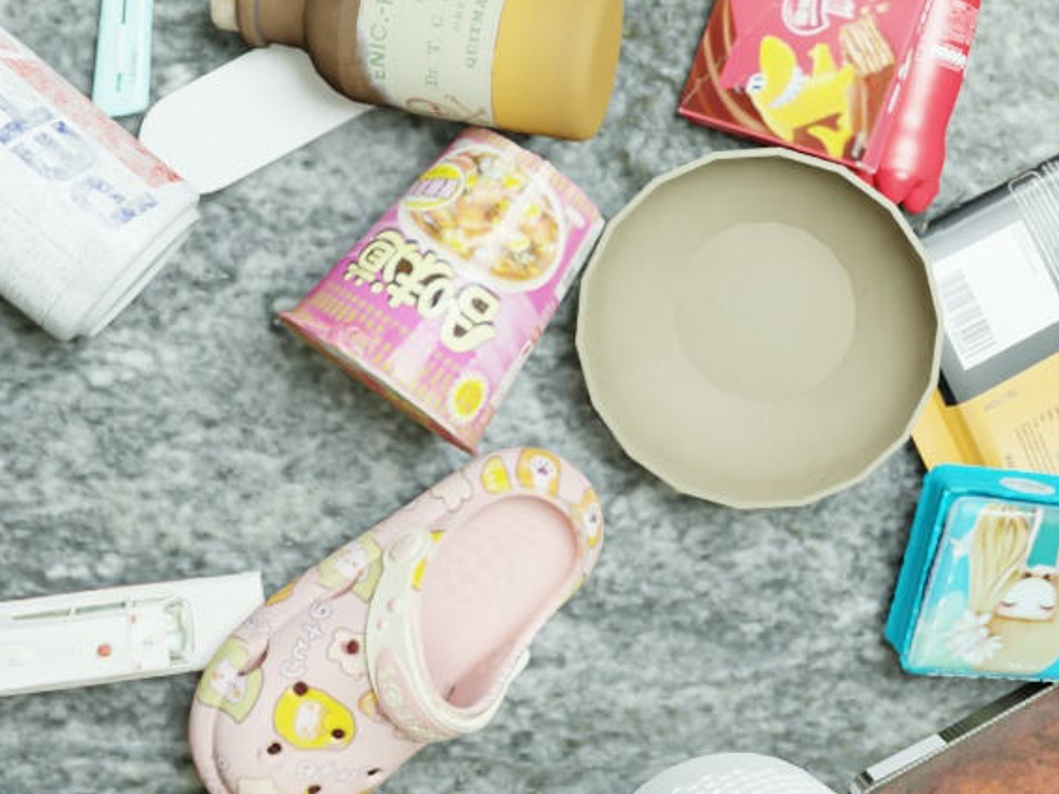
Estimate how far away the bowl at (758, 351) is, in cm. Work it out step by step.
Edge pixels: (574, 335), (942, 333)
Physical span ≈ 15.6 cm
Apparent span = √((942 − 574)² + (335 − 333)²) = 368 px
Focal length ≈ 1710 px
Depth = focal length × physical span / apparent span = 1710 × 15.6 / 368 = 72.5 cm
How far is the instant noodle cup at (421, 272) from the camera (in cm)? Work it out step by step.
Edge pixels: (535, 153), (371, 389)
Physical span ≈ 11.7 cm
Apparent span = √((535 − 371)² + (389 − 153)²) = 287 px
Depth = focal length × physical span / apparent span = 1710 × 11.7 / 287 = 69.7 cm
